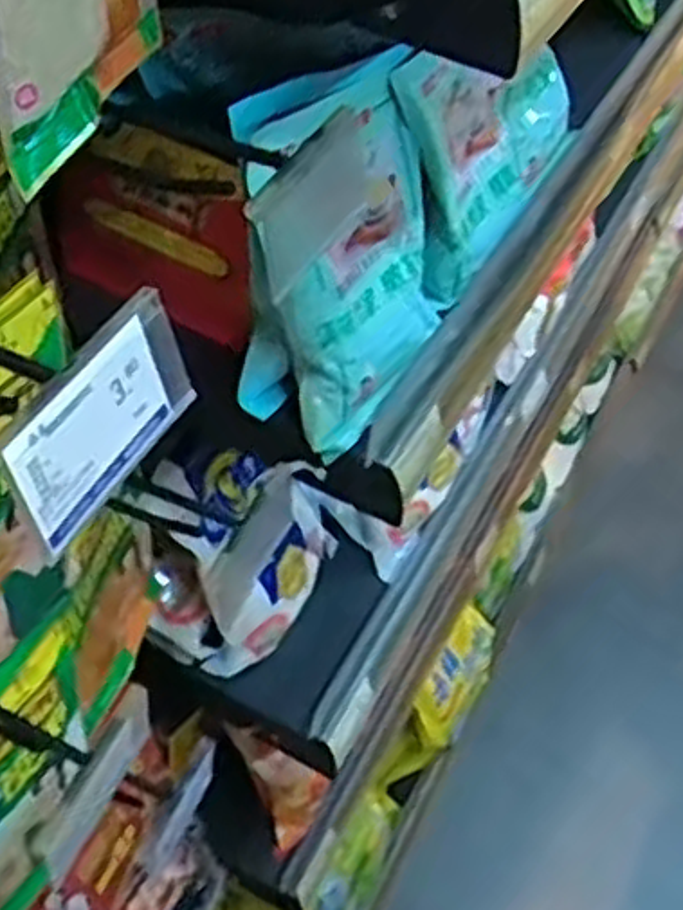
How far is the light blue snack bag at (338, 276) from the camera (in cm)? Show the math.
Edge pixels: (345, 108), (331, 462)
Physical span ~ 18.9 cm
Span in pixels = sqrt((345 - 331)**2 + (462 - 108)**2) = 354 px
Focal length ~ 1110 px
Distance from the camera = focal length * physical span / span in pixels = 1110 * 18.9 / 354 = 59.3 cm
